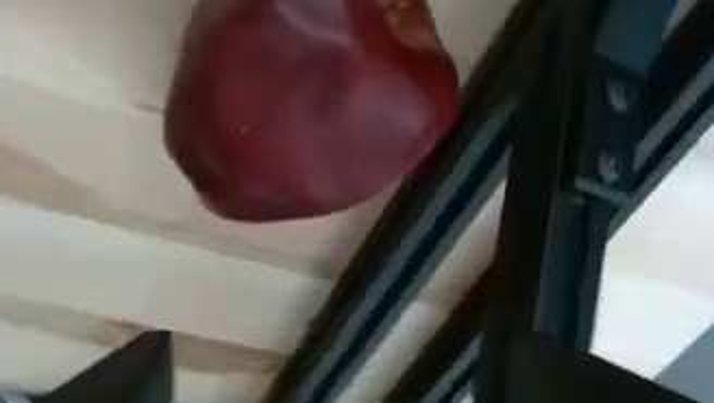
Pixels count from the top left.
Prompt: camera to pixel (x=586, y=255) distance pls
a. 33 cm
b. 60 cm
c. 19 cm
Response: c. 19 cm

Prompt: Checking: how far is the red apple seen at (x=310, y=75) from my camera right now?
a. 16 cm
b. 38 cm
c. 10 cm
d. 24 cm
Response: a. 16 cm

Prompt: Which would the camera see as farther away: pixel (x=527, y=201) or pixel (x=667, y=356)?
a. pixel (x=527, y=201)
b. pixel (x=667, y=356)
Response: b. pixel (x=667, y=356)

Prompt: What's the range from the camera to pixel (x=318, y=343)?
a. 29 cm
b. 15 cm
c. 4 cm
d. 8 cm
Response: a. 29 cm

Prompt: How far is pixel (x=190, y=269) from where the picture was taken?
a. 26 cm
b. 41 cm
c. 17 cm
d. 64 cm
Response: a. 26 cm

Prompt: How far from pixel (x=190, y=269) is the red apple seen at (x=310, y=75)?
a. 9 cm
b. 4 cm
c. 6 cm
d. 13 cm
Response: d. 13 cm

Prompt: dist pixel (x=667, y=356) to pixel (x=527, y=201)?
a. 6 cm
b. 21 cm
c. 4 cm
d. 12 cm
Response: b. 21 cm

